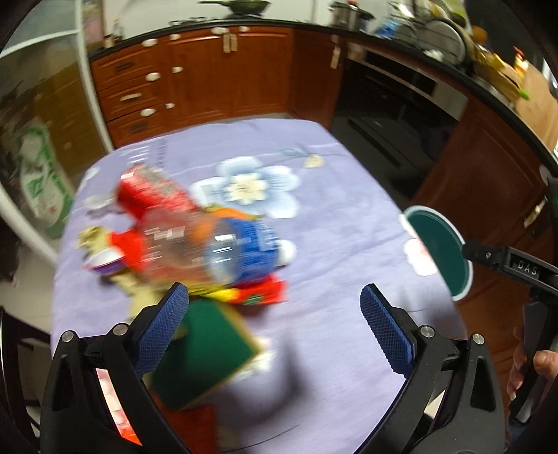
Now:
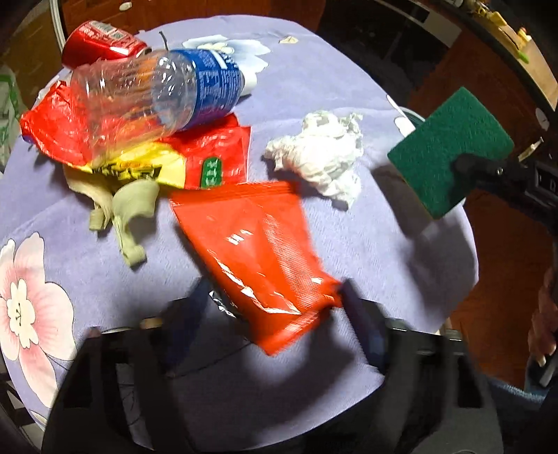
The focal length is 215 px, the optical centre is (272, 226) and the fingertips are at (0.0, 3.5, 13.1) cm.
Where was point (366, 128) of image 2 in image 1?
[378, 270]
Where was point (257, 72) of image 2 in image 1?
[289, 217]
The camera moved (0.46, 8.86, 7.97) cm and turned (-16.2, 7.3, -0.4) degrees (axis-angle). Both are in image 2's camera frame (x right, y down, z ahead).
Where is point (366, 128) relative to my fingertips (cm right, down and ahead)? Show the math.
In image 1: (378, 270)
Lens distortion: too large to triangulate
Depth ≈ 19.9 cm
Right of the camera ≈ 10.1 cm
Down from the camera ≈ -10.6 cm
From the fingertips = (right, down, depth) − fingertips = (10.1, -10.6, 19.9) − (0.0, 3.5, 13.1) = (10.1, -14.1, 6.8) cm
Would closing now pinch that exact spot? no
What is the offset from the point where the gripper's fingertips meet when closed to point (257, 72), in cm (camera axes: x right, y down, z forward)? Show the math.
In image 1: (289, 217)
Lens distortion: too large to triangulate
Depth ≈ 20.6 cm
Right of the camera ≈ -1.8 cm
Down from the camera ≈ -18.3 cm
From the fingertips = (right, down, depth) − fingertips = (-1.8, -18.3, 20.6) − (0.0, 3.5, 13.1) = (-1.8, -21.8, 7.5) cm
Would closing now pinch that exact spot? no
